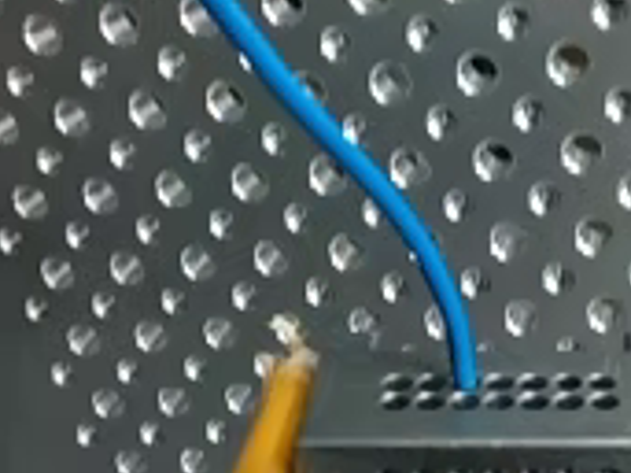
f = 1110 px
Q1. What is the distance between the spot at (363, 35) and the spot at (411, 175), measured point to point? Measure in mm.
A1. approx. 34 mm

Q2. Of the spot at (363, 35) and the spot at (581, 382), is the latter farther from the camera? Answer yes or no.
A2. no

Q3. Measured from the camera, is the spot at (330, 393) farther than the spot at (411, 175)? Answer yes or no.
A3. no

